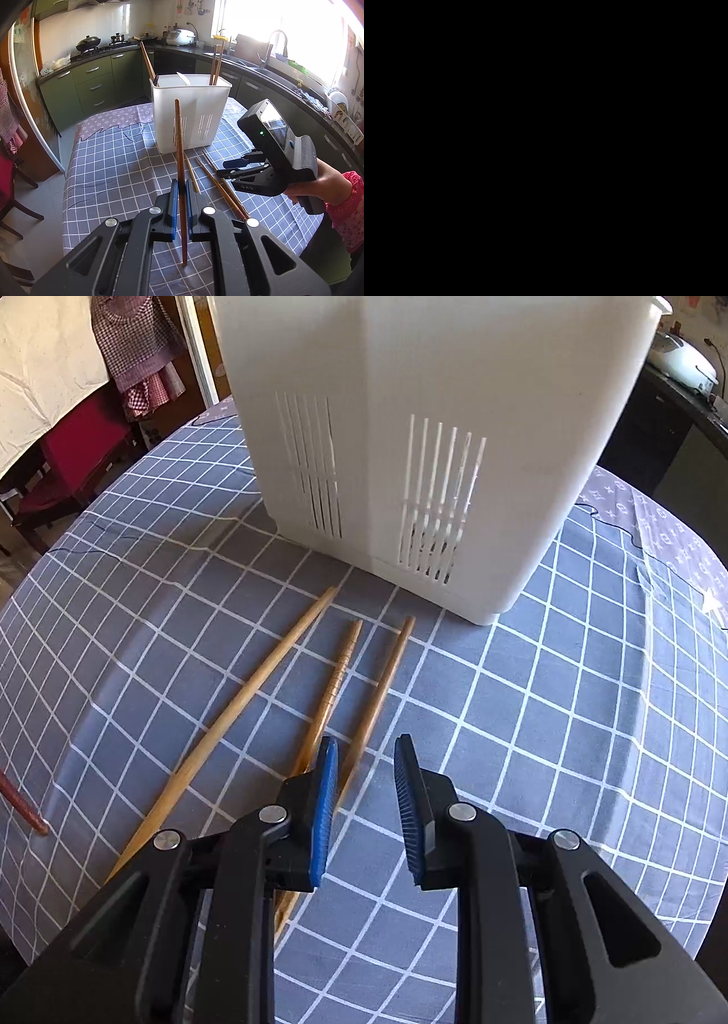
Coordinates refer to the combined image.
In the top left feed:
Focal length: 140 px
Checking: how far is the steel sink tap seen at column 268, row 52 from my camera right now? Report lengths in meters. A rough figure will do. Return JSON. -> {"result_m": 0.82}
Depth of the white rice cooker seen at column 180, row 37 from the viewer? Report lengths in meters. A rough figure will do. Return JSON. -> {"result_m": 1.19}
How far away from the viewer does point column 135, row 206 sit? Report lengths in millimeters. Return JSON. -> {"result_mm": 229}
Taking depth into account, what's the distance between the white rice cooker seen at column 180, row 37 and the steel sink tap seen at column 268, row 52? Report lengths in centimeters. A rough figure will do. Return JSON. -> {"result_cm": 94}
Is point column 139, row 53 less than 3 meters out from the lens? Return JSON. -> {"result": true}
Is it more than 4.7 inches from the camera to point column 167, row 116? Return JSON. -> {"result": true}
